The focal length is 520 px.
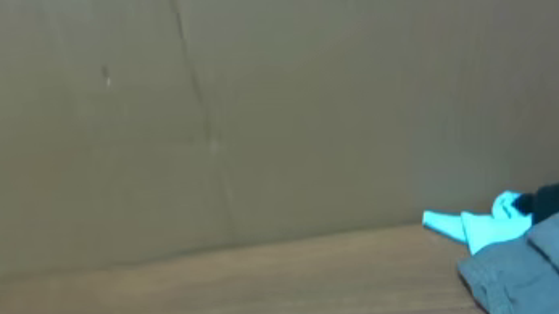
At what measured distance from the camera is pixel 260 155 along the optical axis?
0.640 metres

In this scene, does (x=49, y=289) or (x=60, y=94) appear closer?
(x=60, y=94)

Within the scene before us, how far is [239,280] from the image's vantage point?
1.969 feet

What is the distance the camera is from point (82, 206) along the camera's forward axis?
0.657m

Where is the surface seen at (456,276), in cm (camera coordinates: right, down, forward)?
(17.2, 11.9, 54.7)

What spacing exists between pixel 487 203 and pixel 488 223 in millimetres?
74

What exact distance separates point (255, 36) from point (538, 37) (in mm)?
291

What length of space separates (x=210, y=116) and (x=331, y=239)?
0.211 m

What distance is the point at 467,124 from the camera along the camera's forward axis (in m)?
0.633

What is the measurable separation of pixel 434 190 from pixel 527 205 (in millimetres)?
99

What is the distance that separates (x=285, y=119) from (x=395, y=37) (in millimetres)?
144

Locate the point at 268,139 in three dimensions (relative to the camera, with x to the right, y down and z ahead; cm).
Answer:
(-1.6, -2.1, 63.4)

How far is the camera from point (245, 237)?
67.8 cm

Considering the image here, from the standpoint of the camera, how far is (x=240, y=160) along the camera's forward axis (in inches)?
25.26

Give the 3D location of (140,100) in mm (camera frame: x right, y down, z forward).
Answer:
(-165, -68, 611)

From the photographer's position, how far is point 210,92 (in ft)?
2.007

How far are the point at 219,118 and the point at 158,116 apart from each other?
74mm

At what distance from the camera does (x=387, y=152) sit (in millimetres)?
642

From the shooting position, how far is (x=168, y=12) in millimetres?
578

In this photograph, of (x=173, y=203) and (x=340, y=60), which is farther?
(x=173, y=203)

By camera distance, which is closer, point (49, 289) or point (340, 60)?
point (340, 60)
